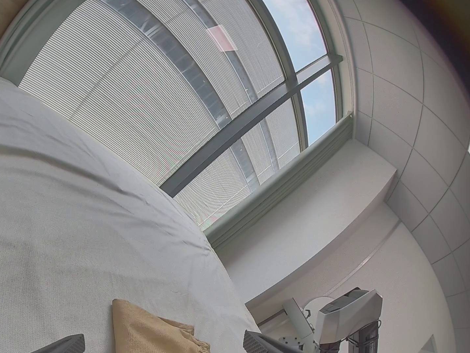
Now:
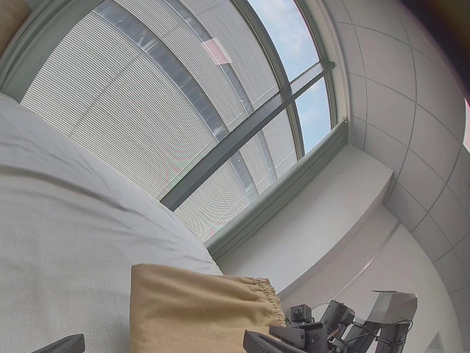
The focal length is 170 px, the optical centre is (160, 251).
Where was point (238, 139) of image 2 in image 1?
[240, 127]
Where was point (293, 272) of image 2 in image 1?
[291, 264]
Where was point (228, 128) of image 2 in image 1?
[231, 116]
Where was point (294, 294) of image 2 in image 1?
[290, 286]
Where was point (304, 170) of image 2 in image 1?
[306, 162]
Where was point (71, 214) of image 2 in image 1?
[68, 194]
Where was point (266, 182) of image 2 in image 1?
[267, 173]
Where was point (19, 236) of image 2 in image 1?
[14, 213]
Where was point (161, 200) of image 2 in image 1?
[160, 186]
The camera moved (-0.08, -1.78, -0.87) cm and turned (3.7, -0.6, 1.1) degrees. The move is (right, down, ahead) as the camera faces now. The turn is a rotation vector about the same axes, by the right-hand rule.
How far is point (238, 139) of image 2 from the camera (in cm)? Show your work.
In image 1: (240, 127)
Lens distortion: too large to triangulate
Depth by eye ≈ 118.9 cm
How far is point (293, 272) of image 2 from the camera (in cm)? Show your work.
In image 1: (291, 264)
Lens distortion: too large to triangulate
Depth by eye ≈ 157.5 cm
